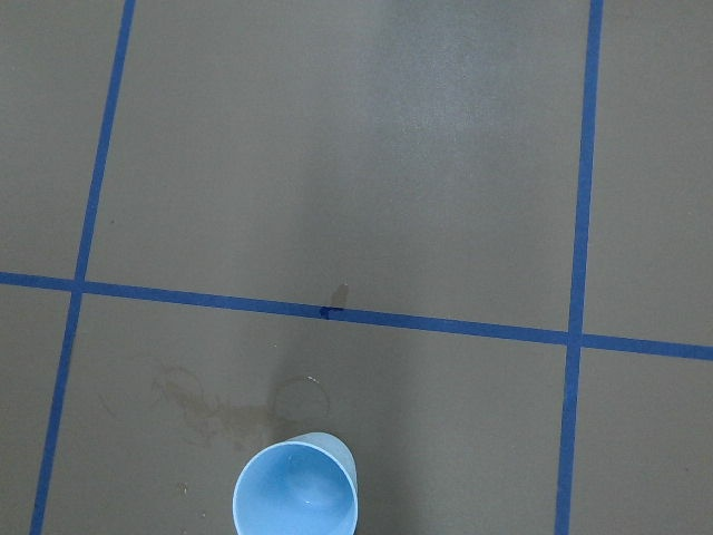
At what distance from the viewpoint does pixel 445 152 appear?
1.331 ft

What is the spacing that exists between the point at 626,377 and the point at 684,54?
25.2 cm

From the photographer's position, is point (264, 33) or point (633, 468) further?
point (264, 33)

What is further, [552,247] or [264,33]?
[264,33]

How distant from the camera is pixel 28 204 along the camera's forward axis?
43.8 centimetres

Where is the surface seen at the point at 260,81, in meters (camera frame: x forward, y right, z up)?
(0.428, -0.080, 0.153)

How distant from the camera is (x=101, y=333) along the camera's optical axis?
0.42 metres

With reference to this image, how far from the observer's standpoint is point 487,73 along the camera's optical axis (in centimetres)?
40.9

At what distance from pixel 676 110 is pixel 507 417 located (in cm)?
26.6

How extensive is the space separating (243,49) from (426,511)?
0.40 m

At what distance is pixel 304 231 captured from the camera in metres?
0.41

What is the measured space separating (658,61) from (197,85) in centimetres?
37.0

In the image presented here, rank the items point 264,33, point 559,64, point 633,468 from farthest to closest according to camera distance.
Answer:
point 264,33 → point 559,64 → point 633,468

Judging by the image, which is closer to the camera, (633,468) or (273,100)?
(633,468)

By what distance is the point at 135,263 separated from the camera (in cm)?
42.2

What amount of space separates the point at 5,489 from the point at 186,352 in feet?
0.61

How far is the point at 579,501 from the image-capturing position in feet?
1.21

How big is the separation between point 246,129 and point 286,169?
0.161ft

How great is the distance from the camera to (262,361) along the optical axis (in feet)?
1.32

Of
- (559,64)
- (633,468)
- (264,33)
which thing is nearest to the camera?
(633,468)

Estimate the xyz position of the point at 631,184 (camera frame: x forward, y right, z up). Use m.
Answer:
(0.388, 0.207, 0.061)

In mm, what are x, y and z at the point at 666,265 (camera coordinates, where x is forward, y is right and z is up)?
(379, 229, 0)

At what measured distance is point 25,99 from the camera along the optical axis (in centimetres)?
45.0
